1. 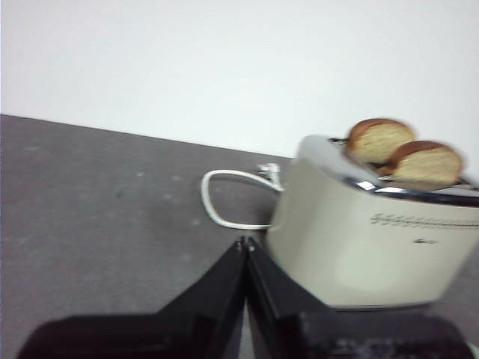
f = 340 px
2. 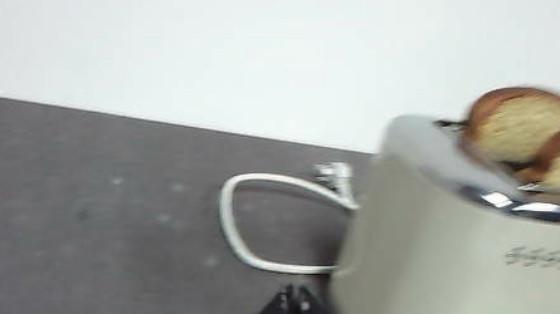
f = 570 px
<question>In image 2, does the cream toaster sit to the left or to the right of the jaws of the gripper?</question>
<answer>Right</answer>
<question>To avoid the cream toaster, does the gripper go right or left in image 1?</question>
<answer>Left</answer>
